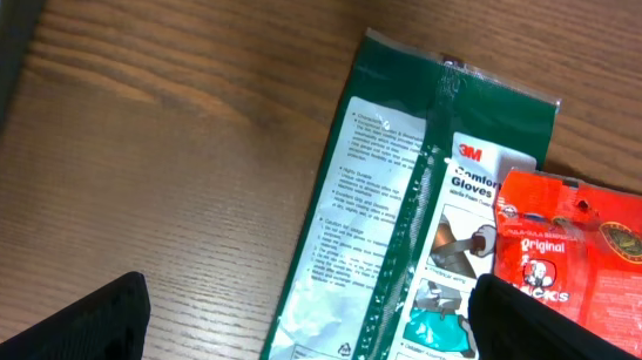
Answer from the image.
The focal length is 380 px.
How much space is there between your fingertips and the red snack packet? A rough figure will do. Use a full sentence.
Measured from the fingertips, the red snack packet is 0.21 meters away.

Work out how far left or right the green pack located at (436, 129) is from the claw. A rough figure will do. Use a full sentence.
The left-right offset of the green pack with respect to the end effector is 0.09 meters right.

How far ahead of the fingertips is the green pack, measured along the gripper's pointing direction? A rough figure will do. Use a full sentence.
For the fingertips to be even with the green pack, the arm must advance 0.16 meters.

